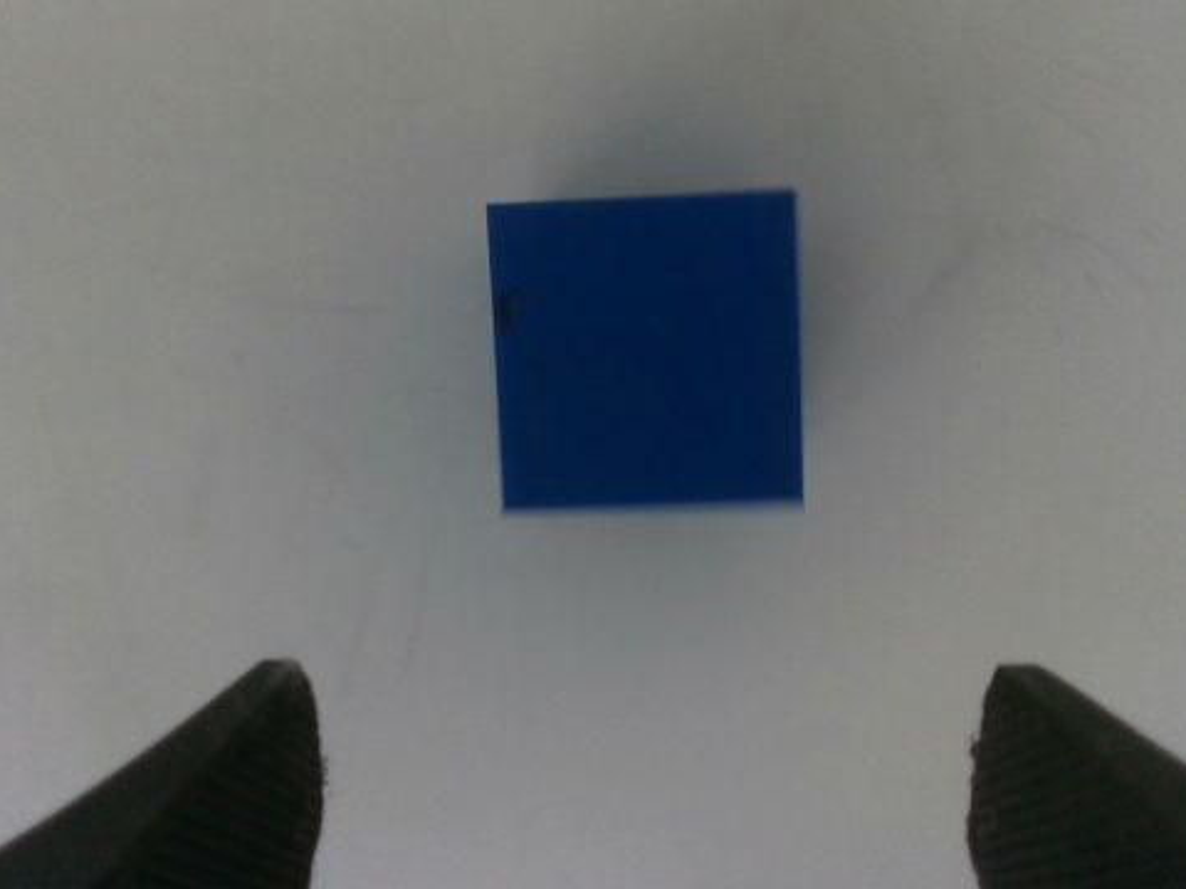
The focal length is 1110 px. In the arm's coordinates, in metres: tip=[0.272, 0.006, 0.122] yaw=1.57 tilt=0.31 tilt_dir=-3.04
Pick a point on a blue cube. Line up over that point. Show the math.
Blue cube: pixel (643, 282)
Going straight down, the gripper lands at: (632, 576)
Error right in the image ~ 0.002 m
Error up in the image ~ 0.056 m
Image right, in the arm's axes = (cos(yaw), sin(yaw)) = (cos(1.57), sin(1.57)) = (0.001, 1.000)
Image up, in the arm's axes = (-sin(yaw), cos(yaw)) = (-1.000, 0.001)
Move = error right * image right + error up * image up = 0.002 * (0.001, 1.000) + 0.056 * (-1.000, 0.001) = (-0.056, 0.002) m
Goal = tip + move = (0.272, 0.006) + (-0.056, 0.002) = (0.216, 0.008) m
Distance to move = sqrt((-0.056)**2 + 0.002**2) = 0.056 m
Lined up before moving (within 0.02 m)? 0.056 >= 0.02, so no
